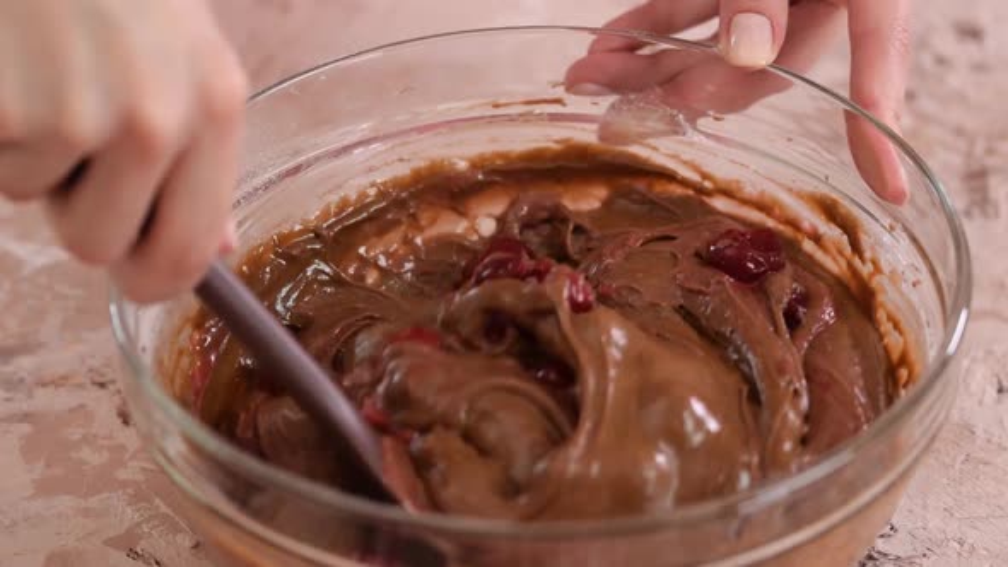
Out of the cherry at (508,262) and the clear glass bowl rim, the one further from the camera is the cherry.
Physically, the clear glass bowl rim is about 19 centimeters in length.
